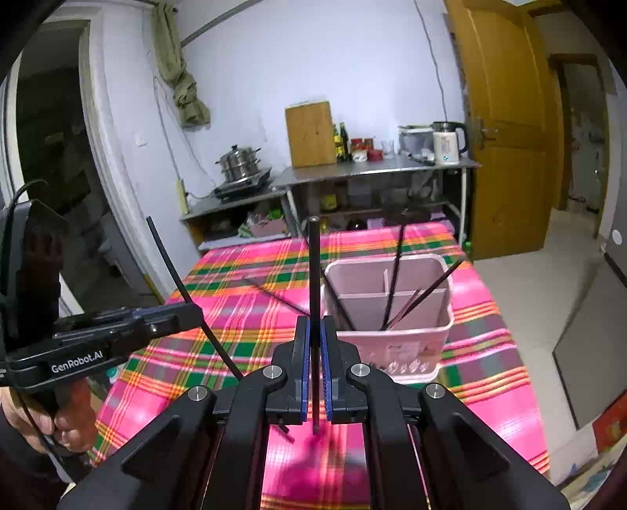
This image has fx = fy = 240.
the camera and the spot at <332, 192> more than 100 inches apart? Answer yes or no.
no
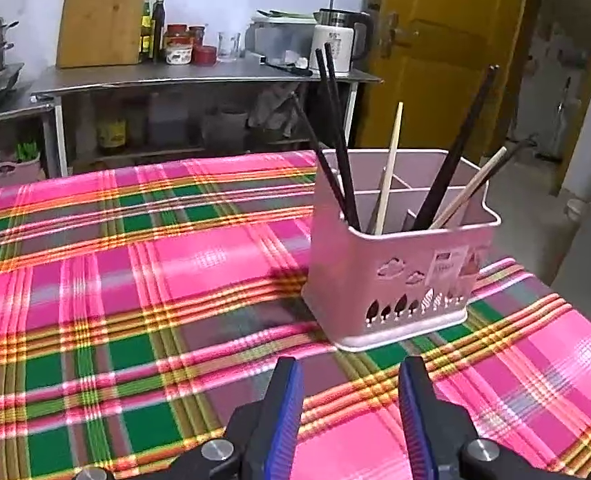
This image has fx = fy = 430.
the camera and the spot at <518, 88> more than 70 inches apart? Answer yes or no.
yes
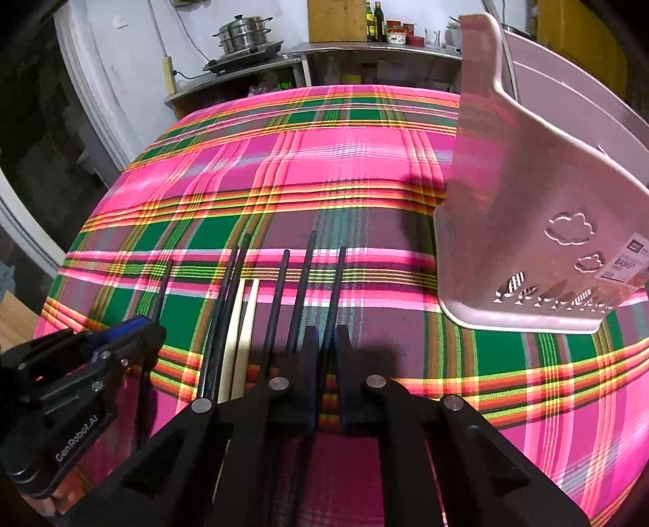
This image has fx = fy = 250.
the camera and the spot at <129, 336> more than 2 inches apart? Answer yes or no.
yes
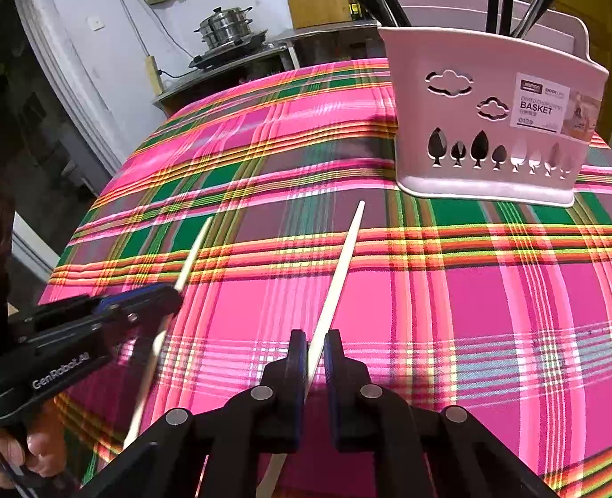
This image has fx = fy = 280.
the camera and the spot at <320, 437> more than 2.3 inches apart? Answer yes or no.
yes
